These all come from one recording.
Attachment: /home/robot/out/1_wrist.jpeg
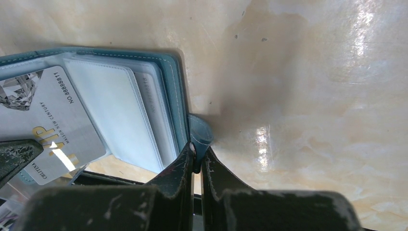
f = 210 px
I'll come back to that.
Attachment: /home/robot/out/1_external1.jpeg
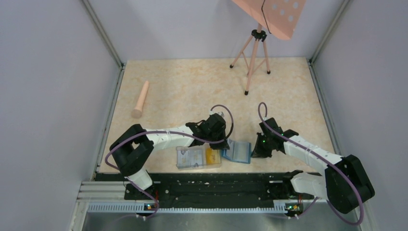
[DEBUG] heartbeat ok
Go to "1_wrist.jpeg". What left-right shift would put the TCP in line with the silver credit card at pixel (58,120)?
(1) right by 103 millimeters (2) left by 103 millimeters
2
